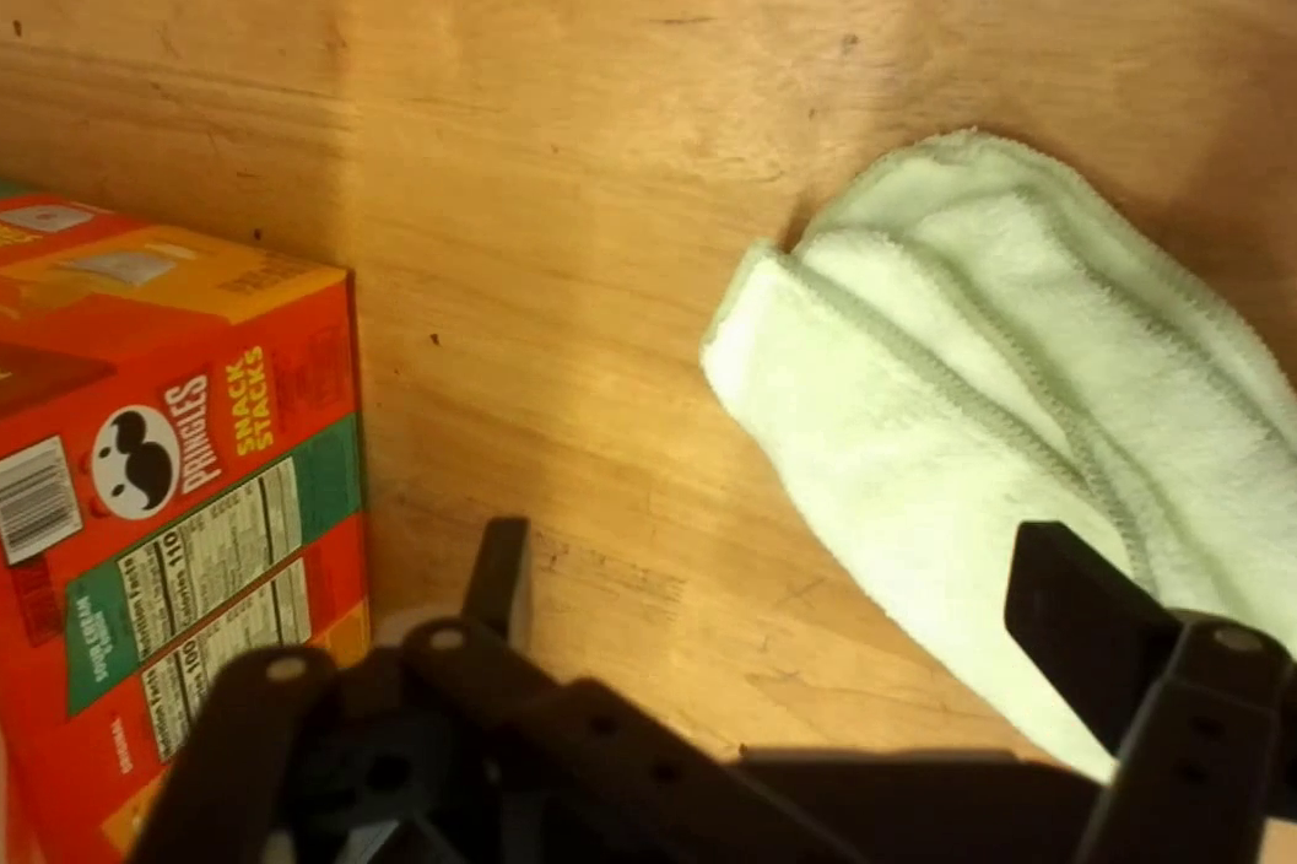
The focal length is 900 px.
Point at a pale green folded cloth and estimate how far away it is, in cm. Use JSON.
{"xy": [1030, 433], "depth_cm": 23.5}
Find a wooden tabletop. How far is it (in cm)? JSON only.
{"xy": [550, 227], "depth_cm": 32.2}
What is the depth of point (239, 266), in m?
0.357
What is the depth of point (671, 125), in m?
0.289
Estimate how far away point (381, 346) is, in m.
0.379
